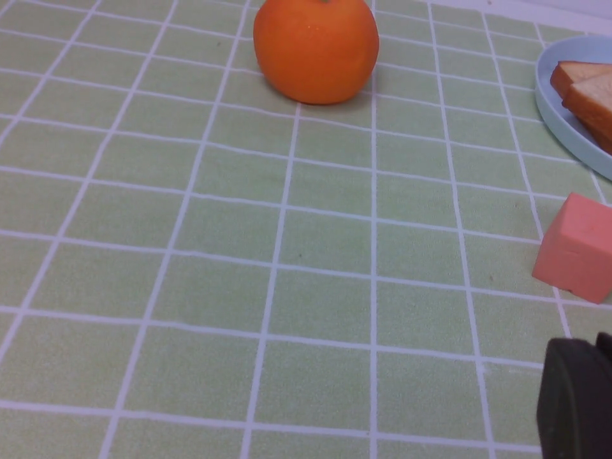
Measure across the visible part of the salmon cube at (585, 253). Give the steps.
Actual size ≈ 4.8 cm
Opposite edges: (570, 291), (606, 205)
Size in pixels = √((606 − 570)² + (291 − 205)²) = 93 px
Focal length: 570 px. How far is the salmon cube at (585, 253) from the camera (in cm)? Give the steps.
Depth = focal length × actual size / size in pixels = 570 × 4.8 / 93 = 29.4 cm
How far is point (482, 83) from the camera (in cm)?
42.6
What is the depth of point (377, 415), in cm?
23.5
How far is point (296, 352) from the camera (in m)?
0.247
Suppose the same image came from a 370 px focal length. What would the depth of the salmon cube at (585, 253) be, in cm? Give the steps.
Depth = focal length × actual size / size in pixels = 370 × 4.8 / 93 = 19.1 cm
